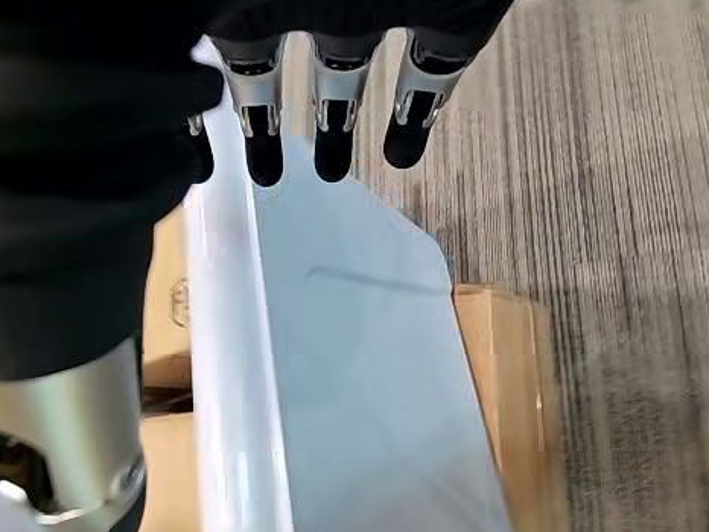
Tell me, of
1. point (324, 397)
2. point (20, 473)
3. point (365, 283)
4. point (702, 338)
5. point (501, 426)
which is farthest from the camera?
point (702, 338)

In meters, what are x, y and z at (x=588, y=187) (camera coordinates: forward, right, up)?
(0.575, 0.266, 0.090)

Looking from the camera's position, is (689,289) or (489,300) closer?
(489,300)

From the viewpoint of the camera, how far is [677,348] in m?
0.496

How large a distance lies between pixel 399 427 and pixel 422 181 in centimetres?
49.9

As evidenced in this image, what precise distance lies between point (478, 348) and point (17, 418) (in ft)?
1.261

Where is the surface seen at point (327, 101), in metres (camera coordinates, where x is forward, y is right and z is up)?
(0.149, -0.009, 0.052)

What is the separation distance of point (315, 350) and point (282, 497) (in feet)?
0.252

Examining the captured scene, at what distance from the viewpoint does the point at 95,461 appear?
76 millimetres

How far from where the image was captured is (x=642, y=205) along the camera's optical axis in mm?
539

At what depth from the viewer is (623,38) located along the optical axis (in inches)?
23.17

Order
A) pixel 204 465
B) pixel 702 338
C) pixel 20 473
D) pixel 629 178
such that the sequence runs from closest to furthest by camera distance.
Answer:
pixel 20 473
pixel 204 465
pixel 702 338
pixel 629 178

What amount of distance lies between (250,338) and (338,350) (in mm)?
79

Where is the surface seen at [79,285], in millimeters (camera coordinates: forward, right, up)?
(58, -34, -2)

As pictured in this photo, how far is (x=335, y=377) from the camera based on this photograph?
226mm

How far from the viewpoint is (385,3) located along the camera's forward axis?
74 millimetres

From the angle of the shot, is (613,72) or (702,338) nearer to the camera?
(702,338)

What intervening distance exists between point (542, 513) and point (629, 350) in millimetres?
187

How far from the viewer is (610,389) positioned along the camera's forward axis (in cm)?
52.0

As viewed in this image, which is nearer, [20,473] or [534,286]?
[20,473]

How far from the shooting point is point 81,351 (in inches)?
2.50

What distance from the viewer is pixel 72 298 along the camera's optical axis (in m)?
0.058

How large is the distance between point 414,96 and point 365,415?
0.517ft
